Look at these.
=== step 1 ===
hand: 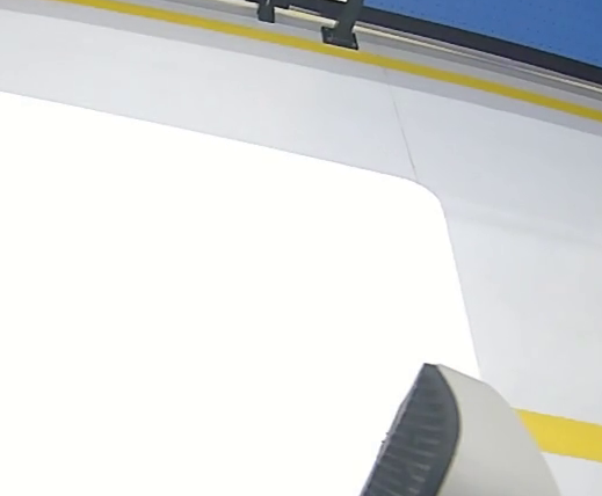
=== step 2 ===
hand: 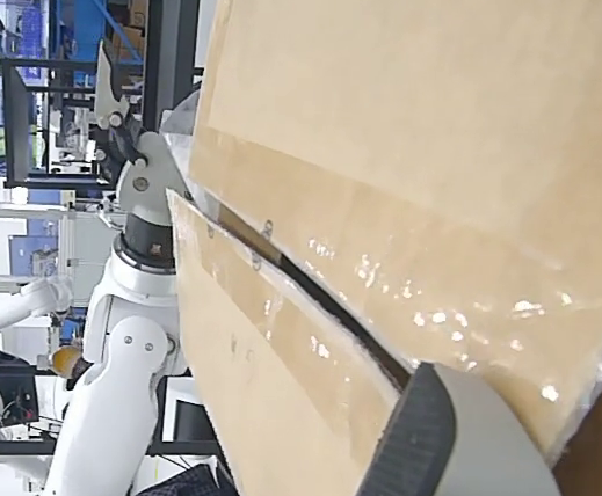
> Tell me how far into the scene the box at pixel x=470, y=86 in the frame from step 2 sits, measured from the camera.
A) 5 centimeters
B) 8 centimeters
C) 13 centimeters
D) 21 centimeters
C
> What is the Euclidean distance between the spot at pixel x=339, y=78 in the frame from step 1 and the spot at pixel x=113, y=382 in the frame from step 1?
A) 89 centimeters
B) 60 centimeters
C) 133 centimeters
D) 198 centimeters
D
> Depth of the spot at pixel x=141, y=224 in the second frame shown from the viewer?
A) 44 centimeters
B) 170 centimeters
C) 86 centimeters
A
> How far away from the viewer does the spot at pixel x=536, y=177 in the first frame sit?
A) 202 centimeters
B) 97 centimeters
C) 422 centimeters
A
